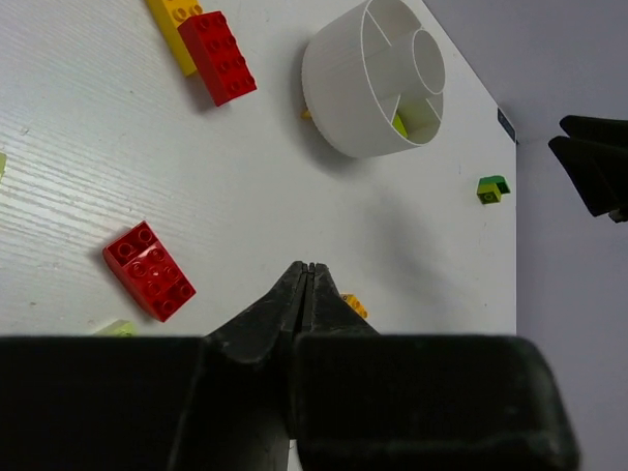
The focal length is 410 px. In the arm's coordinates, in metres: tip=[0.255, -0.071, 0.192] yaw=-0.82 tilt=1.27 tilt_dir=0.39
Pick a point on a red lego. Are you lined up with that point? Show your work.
Red lego: at (137, 258)
Spot straight below the gripper: (111, 289)
Gap right in the picture ≈ 0.007 m
Gap up in the picture ≈ 0.019 m
Picture right, in the arm's axes = (cos(yaw), sin(yaw)) = (cos(-0.82), sin(-0.82)) = (0.682, -0.731)
Picture up, in the arm's axes = (-sin(yaw), cos(yaw)) = (0.731, 0.682)
Move = gap right × picture right + gap up × picture up = 0.007 × (0.682, -0.731) + 0.019 × (0.731, 0.682) = (0.019, 0.008) m
Target = tip + move = (0.255, -0.071) + (0.019, 0.008) = (0.274, -0.063) m
Length of the move = √(0.019² + 0.008²) = 0.021 m
Lined up (within 0.02 m)? 0.021 ≥ 0.02, so no
